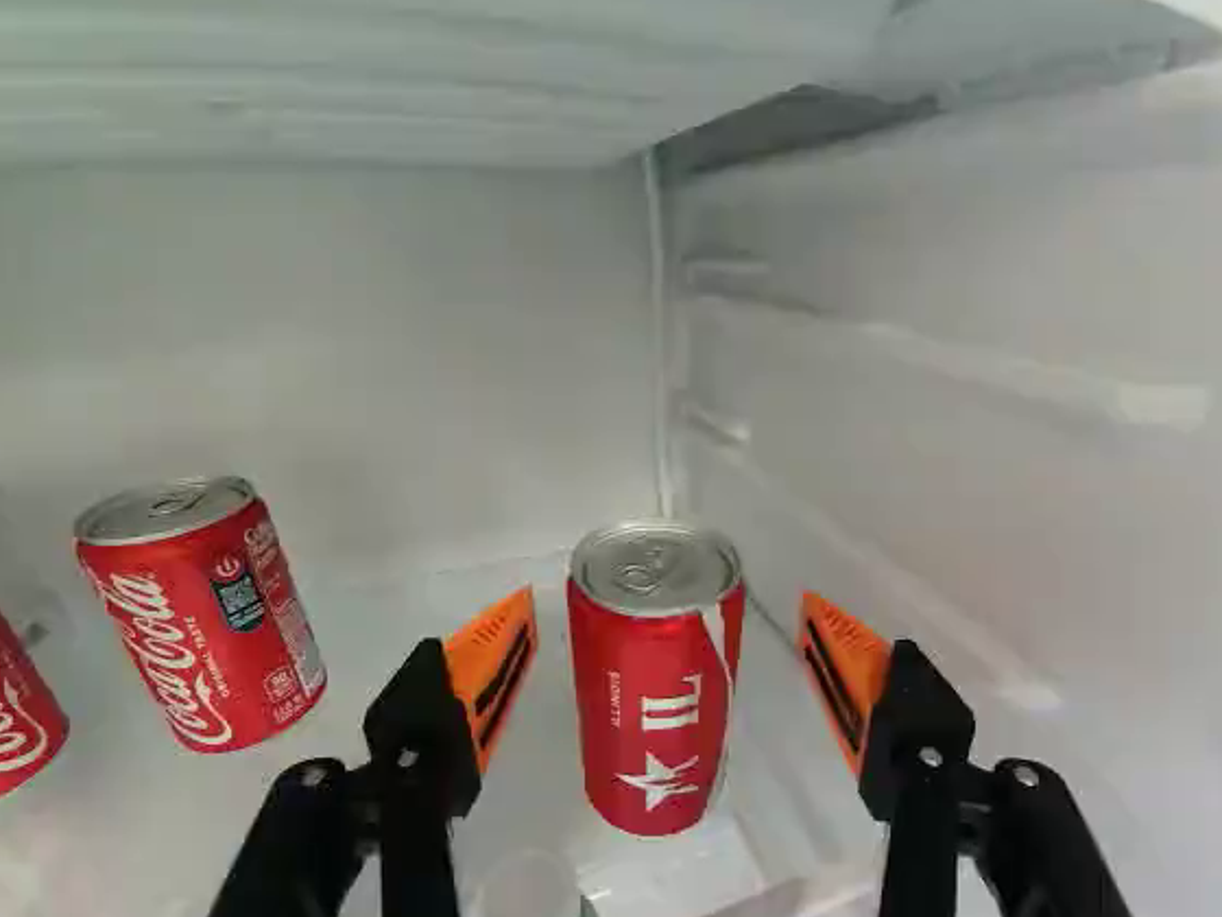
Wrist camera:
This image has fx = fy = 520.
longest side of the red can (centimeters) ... 11.1
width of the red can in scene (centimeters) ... 5.2
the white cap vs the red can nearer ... red can
